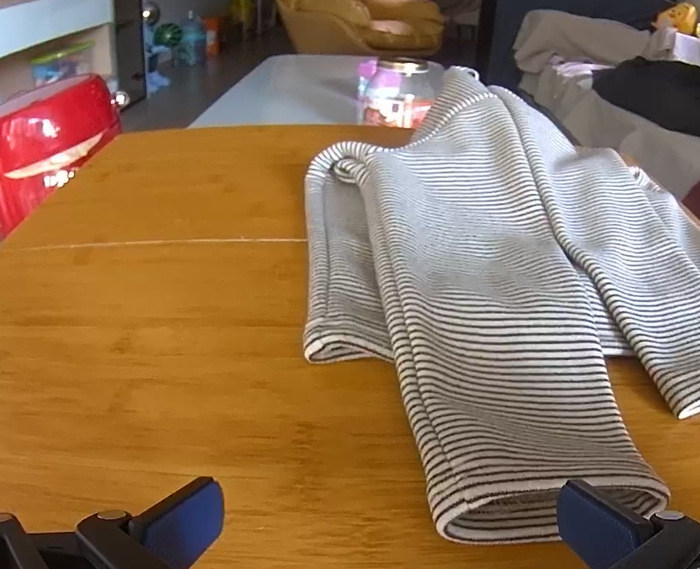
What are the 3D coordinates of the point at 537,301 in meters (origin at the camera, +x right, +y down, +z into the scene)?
(0.089, 0.007, 0.240)

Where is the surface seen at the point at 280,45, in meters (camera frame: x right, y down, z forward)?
(-0.652, -2.176, 4.391)

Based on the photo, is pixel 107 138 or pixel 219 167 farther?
pixel 107 138

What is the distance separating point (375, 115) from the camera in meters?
0.850

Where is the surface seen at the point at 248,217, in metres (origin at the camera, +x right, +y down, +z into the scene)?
(-0.070, -0.047, 0.356)

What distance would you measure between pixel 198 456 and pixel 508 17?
8.401 feet

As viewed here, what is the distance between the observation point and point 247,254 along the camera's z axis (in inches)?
12.35

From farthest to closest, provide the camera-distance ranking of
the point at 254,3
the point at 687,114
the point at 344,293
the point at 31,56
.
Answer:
the point at 254,3 > the point at 31,56 > the point at 687,114 > the point at 344,293

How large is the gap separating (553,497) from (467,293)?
0.358 ft

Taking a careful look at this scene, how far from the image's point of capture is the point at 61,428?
0.195 metres

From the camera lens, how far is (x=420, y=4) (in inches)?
94.58

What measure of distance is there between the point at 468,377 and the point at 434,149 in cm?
21.0

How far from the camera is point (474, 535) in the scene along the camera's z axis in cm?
15.7

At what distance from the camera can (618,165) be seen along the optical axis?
373 mm

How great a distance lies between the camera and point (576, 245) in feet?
0.941

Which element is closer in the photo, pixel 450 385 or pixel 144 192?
pixel 450 385

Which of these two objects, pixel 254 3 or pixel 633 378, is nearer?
pixel 633 378

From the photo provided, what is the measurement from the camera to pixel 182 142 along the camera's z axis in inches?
19.88

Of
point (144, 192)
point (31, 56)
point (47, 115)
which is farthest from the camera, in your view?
point (31, 56)

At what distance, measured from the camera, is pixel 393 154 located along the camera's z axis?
1.212 feet

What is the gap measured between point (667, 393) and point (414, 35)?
2.459 meters

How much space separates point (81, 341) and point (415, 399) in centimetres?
17.1

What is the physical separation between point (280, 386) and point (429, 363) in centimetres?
6.4
